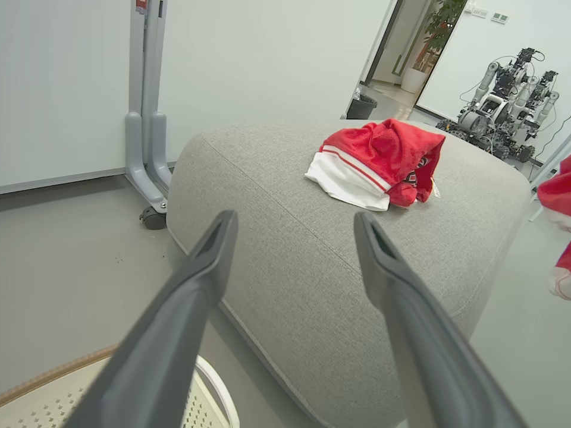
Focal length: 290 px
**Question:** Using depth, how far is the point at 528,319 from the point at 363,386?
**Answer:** About 1058 mm

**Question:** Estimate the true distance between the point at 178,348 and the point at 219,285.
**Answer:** About 23 mm

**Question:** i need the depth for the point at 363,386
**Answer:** About 340 mm

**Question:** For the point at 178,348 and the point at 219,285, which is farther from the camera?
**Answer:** The point at 219,285

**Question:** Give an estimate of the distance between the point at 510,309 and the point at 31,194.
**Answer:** About 1544 mm

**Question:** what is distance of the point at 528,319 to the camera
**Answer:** About 1026 mm

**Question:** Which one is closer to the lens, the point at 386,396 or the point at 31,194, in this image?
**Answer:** The point at 386,396

